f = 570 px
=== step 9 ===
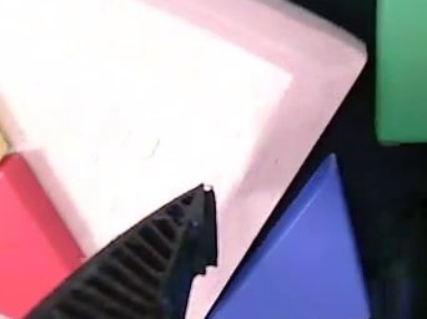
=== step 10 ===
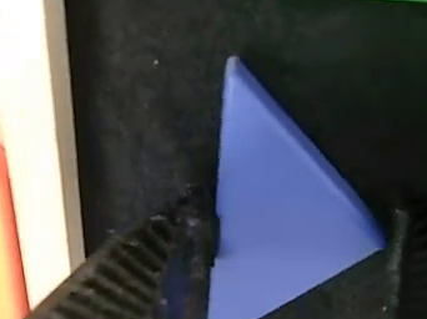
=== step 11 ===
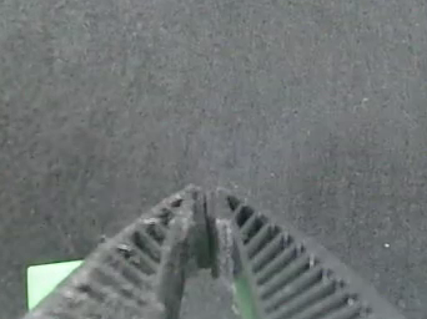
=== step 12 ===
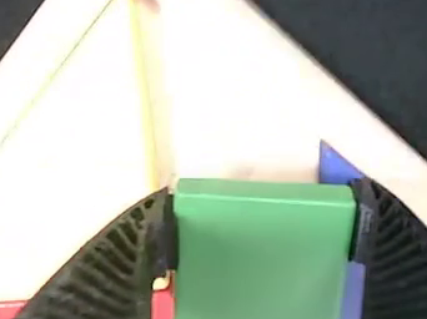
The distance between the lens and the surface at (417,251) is 10.5 centimeters.
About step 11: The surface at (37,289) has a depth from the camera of 16.6 centimeters.
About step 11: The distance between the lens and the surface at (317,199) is 17.6 centimeters.
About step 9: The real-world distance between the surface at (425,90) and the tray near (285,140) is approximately 3.4 centimeters.
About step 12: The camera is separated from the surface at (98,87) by 12.7 centimeters.
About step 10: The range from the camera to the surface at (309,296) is 13.5 centimeters.
